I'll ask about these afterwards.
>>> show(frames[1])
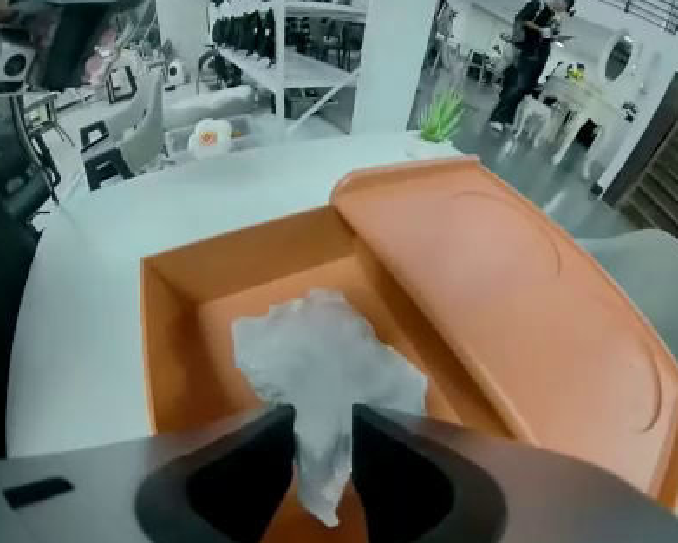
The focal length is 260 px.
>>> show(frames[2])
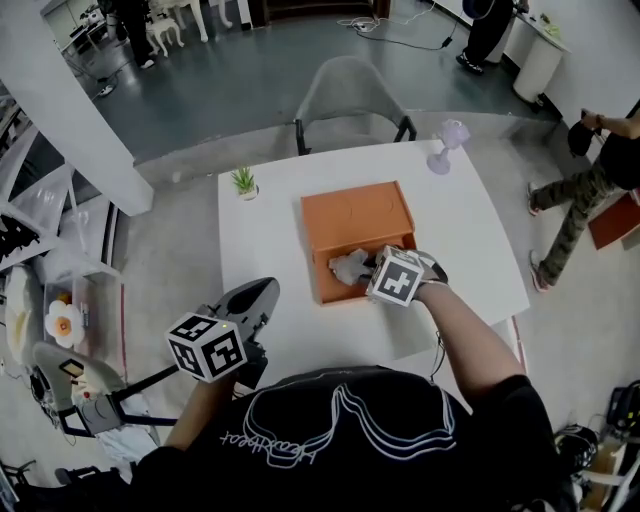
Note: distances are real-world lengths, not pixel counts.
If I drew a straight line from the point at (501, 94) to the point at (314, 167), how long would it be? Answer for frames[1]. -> 297.1 cm
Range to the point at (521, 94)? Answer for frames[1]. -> 203.8 cm
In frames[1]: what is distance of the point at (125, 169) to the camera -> 67.5 cm
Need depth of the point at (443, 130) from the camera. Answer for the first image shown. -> 33.3 cm
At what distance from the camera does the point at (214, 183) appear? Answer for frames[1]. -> 28.1 cm
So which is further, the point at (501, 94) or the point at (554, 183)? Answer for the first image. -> the point at (501, 94)
